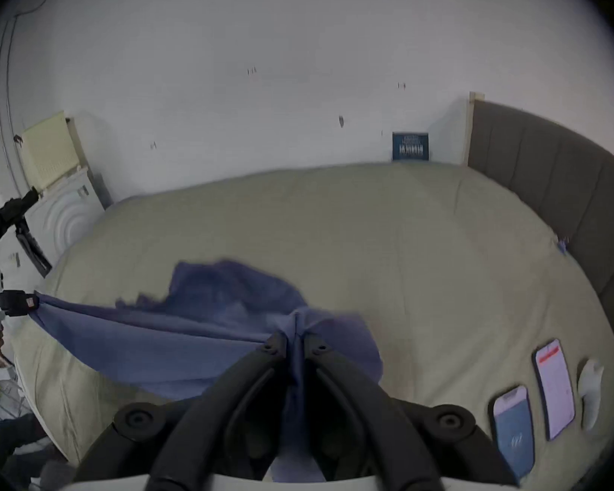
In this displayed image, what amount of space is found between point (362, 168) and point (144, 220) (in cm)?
90.3

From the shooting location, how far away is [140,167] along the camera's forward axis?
3.078 ft

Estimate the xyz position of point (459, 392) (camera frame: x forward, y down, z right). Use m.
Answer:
(0.179, 0.184, 0.193)

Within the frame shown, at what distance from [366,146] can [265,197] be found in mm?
514

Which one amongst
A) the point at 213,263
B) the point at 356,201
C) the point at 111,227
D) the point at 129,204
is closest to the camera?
the point at 213,263

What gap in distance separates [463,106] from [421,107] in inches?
8.99

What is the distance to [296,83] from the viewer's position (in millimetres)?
697

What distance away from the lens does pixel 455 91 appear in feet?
2.039

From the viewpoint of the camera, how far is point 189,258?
0.455m

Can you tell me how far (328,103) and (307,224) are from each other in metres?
0.587

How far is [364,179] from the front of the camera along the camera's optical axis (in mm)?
690

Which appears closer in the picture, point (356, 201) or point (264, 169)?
point (356, 201)

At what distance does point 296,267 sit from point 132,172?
1.278 m

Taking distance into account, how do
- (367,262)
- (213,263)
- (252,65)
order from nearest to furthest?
1. (367,262)
2. (213,263)
3. (252,65)

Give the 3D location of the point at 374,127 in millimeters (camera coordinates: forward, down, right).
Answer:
(793, -500, 292)

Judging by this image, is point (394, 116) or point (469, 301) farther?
point (394, 116)

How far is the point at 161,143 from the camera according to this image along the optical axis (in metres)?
0.857

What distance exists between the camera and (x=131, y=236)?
602 mm

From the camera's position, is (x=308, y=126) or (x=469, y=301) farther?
(x=308, y=126)

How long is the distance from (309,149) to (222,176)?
449 mm

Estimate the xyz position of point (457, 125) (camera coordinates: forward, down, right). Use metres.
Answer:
(0.718, -0.545, 0.699)

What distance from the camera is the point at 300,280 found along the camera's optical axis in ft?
1.212

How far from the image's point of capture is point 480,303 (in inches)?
10.38
